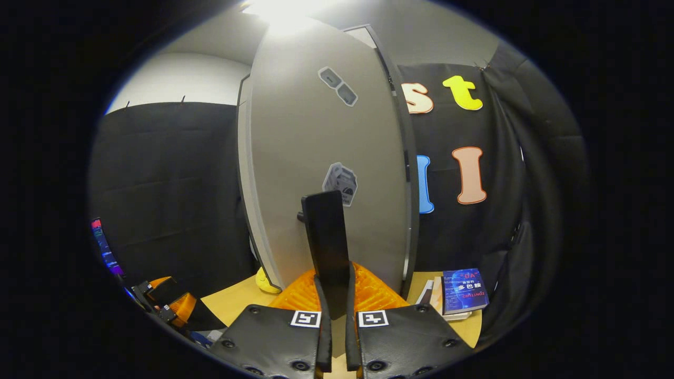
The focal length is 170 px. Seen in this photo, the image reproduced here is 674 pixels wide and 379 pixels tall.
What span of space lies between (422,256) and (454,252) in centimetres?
19.6

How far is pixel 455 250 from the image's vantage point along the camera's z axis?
715 mm

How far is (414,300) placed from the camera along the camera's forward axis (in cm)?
49.9

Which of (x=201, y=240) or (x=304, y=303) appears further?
(x=201, y=240)

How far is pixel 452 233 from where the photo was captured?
71.6 cm

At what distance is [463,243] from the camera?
693 mm

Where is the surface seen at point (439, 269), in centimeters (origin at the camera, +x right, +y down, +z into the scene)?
(58.9, 50.1, 76.1)

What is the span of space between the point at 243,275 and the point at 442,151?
4.714ft

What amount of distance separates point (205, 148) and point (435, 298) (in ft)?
4.336

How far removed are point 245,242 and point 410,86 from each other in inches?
55.55

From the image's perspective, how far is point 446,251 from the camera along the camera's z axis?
0.737 meters

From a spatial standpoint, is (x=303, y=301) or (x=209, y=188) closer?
(x=303, y=301)

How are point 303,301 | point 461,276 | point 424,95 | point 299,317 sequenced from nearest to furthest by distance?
1. point 299,317
2. point 303,301
3. point 461,276
4. point 424,95

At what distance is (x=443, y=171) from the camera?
2.284ft

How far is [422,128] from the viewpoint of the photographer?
0.704m

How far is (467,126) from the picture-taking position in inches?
23.55

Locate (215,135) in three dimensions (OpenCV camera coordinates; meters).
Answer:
(-0.686, -0.369, 0.713)

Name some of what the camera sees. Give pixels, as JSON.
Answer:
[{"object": "door panel", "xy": [321, 137]}]
